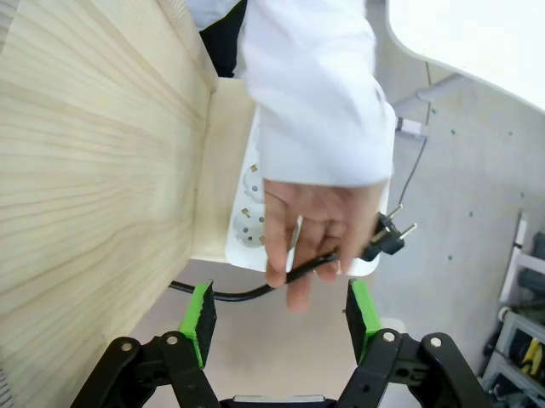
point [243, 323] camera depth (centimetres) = 39
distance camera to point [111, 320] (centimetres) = 13
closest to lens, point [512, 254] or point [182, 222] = point [182, 222]
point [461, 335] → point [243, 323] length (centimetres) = 157
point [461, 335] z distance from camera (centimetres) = 139
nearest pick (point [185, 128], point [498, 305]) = point [185, 128]
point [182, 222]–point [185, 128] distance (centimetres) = 9
